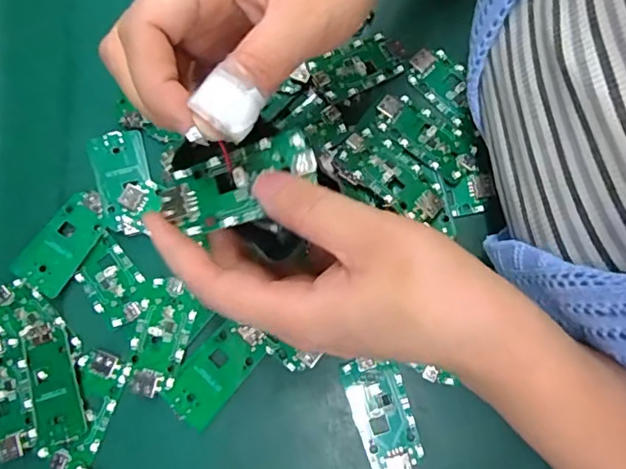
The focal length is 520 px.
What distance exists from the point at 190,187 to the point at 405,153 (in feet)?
0.453

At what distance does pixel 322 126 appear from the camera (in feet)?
1.001

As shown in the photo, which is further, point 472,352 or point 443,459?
point 443,459

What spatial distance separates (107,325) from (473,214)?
0.218m

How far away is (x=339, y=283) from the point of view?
0.184m

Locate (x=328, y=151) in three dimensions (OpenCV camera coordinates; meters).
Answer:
(0.009, -0.048, 0.300)

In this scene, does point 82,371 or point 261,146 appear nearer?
point 261,146

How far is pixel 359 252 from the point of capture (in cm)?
18.0

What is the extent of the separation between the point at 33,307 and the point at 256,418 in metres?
0.144

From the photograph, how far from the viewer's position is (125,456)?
0.282 meters

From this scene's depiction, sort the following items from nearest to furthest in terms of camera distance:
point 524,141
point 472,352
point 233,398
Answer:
1. point 472,352
2. point 524,141
3. point 233,398

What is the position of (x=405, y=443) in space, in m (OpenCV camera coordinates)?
(0.049, 0.111, 0.277)

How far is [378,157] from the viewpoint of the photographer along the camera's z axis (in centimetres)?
29.9

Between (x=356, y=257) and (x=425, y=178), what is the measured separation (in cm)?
13.6

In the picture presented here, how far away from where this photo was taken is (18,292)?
305mm

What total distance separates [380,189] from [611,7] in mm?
138

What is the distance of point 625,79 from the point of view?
18.5 centimetres

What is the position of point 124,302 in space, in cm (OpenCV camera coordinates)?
(-10.8, 3.9, 30.0)

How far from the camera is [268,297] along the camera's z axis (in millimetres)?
187

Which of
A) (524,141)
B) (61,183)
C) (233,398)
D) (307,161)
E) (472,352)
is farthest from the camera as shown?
(61,183)

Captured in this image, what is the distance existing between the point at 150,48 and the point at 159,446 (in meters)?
0.208

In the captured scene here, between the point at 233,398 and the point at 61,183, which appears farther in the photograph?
the point at 61,183

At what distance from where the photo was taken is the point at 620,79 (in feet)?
0.613
